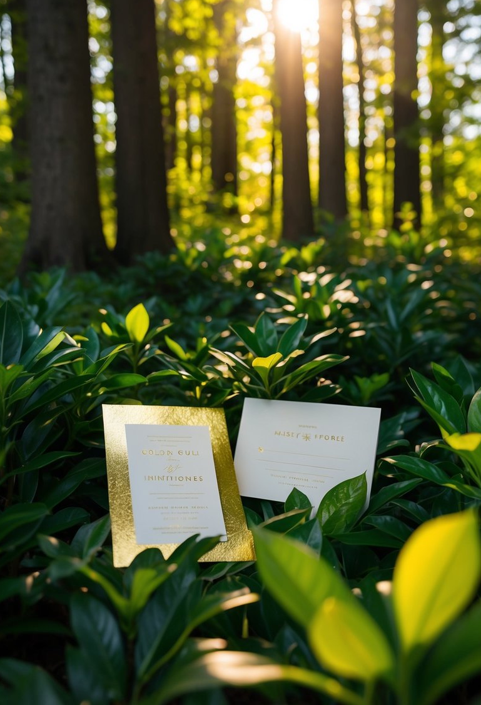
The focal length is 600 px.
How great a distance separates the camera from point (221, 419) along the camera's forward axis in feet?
5.69

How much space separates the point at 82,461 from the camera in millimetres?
1596

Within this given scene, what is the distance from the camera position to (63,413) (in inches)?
65.5

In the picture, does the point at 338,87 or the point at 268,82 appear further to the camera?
the point at 268,82

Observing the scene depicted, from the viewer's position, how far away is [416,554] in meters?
0.75

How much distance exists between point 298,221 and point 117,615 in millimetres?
7787

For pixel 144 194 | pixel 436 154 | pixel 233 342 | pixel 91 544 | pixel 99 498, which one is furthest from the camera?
pixel 436 154

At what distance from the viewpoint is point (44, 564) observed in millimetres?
1272

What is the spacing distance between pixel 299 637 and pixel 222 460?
0.63m

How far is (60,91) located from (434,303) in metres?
4.32

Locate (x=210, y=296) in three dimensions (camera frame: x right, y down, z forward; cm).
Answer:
(-20, -38, 401)

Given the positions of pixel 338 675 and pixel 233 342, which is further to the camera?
pixel 233 342

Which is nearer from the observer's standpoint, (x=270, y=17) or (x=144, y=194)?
(x=144, y=194)

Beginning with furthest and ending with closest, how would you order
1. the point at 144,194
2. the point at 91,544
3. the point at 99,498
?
the point at 144,194, the point at 99,498, the point at 91,544

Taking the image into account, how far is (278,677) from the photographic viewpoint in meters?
0.76

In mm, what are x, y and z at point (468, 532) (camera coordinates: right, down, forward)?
(286, 225, 750)

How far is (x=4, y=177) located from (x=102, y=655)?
10.9 metres

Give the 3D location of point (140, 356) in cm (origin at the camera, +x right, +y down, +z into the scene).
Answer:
(-37, 2, 218)

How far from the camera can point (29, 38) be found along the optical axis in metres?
5.73

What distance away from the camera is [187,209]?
12284 mm

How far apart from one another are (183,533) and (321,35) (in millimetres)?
9626

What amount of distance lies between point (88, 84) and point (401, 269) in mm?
3872

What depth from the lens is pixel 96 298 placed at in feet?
13.2
